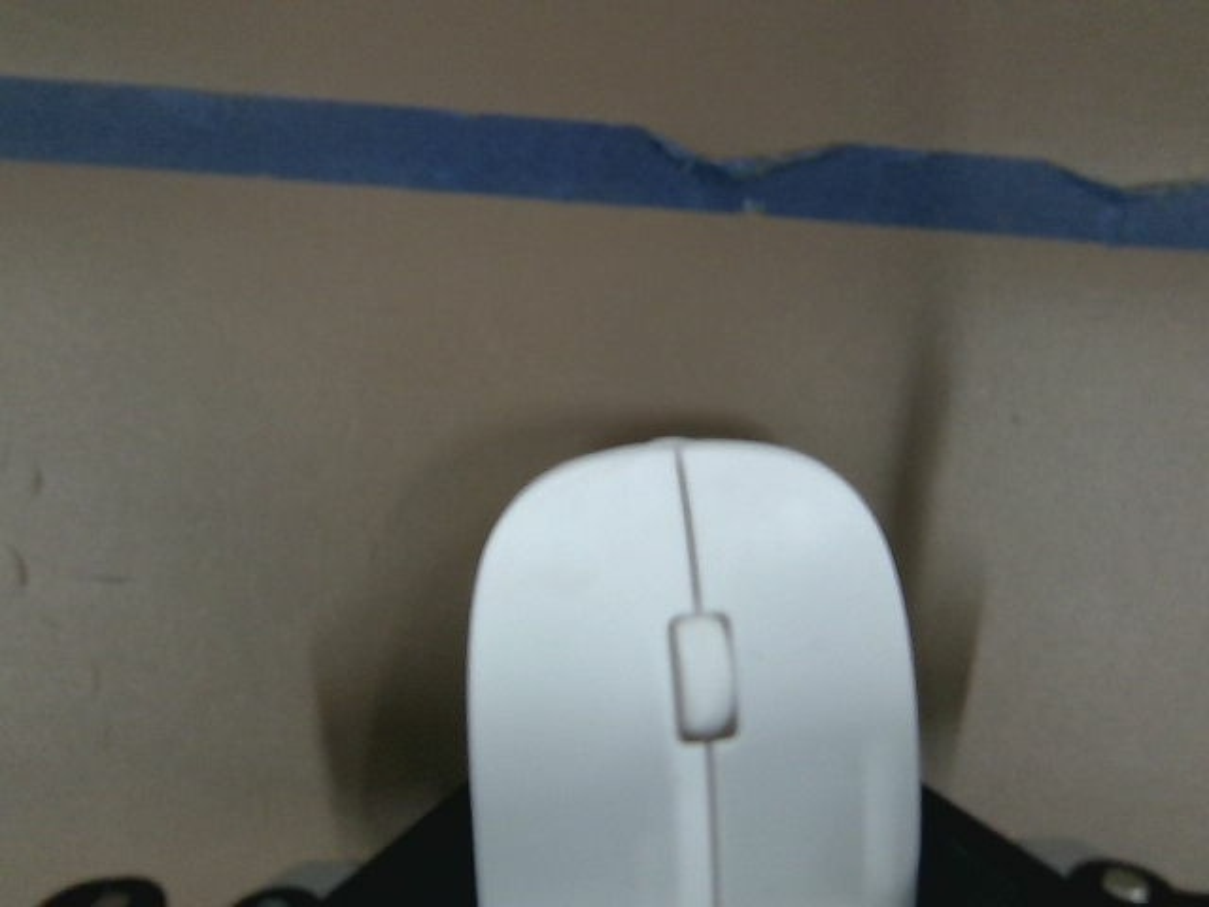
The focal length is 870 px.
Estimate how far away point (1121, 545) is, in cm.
12.8
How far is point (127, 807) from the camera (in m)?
0.131
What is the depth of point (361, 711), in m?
0.129
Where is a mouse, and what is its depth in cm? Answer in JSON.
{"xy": [694, 726], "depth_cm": 9.9}
